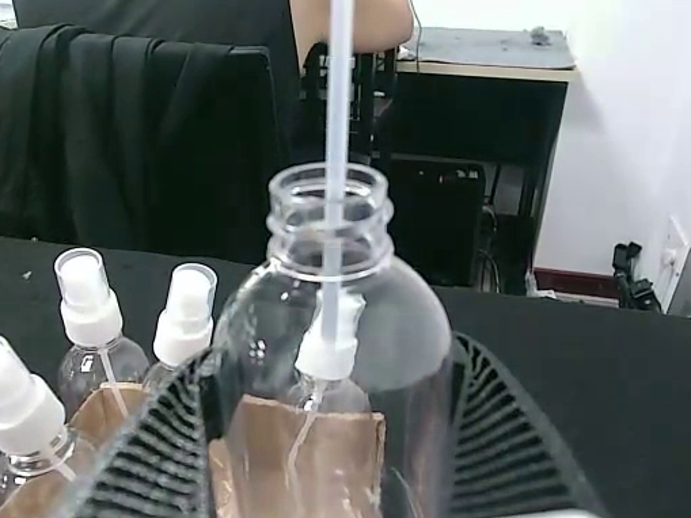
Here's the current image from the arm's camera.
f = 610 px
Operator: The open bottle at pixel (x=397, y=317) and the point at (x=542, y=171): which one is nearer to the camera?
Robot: The open bottle at pixel (x=397, y=317) is closer to the camera.
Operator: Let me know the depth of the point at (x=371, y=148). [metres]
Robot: I'd say 1.510 m.
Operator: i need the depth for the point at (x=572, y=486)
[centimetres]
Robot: The point at (x=572, y=486) sits about 8.5 cm away.
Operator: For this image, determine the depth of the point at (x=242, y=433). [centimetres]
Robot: Roughly 11.1 cm from the viewpoint.
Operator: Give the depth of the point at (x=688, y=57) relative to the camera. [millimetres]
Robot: It's roughly 1493 mm from the lens.
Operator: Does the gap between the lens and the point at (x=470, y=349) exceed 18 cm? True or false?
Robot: false
